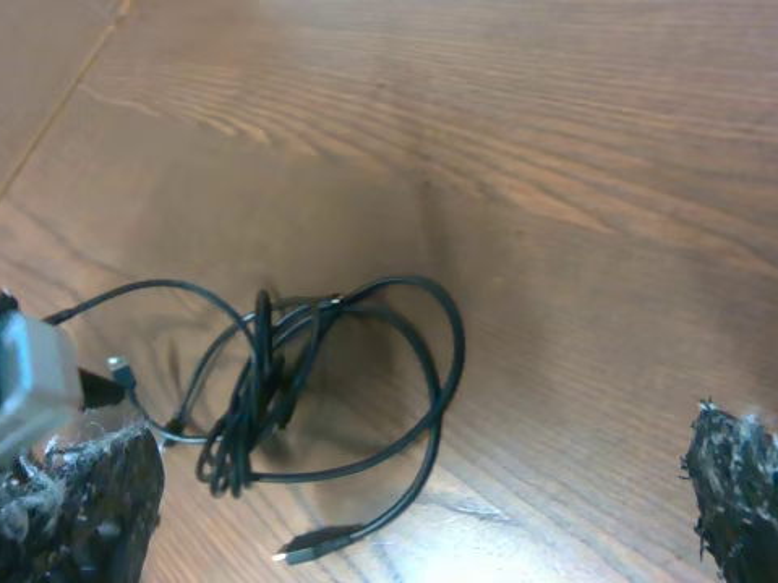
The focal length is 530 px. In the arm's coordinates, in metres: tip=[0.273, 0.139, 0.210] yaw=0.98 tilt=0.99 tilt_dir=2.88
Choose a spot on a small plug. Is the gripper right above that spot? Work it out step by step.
Small plug: at (312, 544)
Spot straight below the gripper: (602, 534)
Error right in the image ≈ -0.183 m
Error up in the image ≈ -0.002 m
Image right, in the arm's axes = (cos(yaw), sin(yaw)) = (cos(0.98), sin(0.98)) = (0.557, 0.830)
Image up, in the arm's axes = (-sin(yaw), cos(yaw)) = (-0.830, 0.557)
Move = error right × image right + error up × image up = -0.183 × (0.557, 0.830) + (-0.002) × (-0.830, 0.557) = (-0.100, -0.153) m
New position = tip + move = (0.273, 0.139) + (-0.100, -0.153) = (0.173, -0.014) m
Distance to move = √((-0.100)² + (-0.153)²) = 0.183 m
Lined up (within 0.02 m)? 0.183 ≥ 0.02, so no
